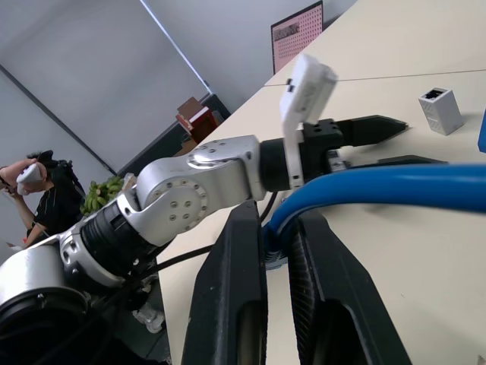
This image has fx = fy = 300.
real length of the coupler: 4.0 cm
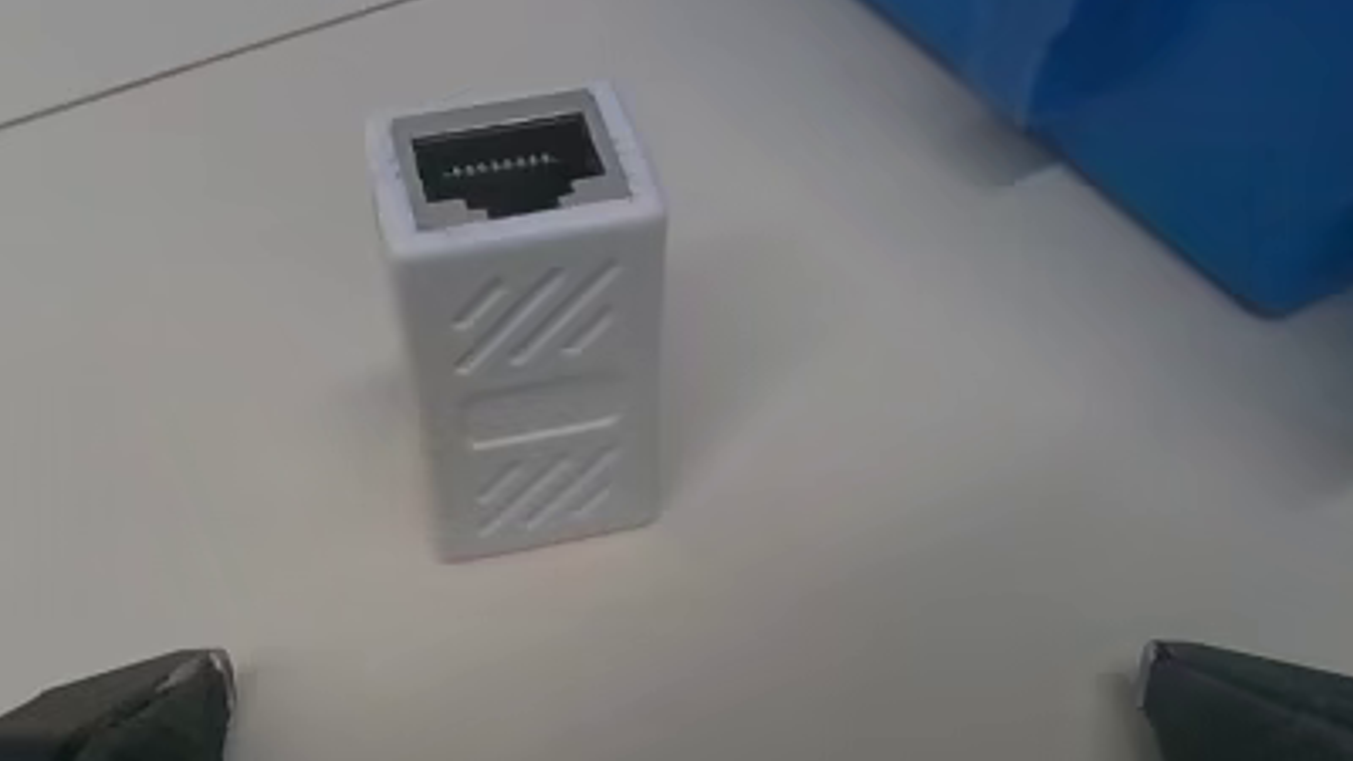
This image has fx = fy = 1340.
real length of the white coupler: 3.6 cm
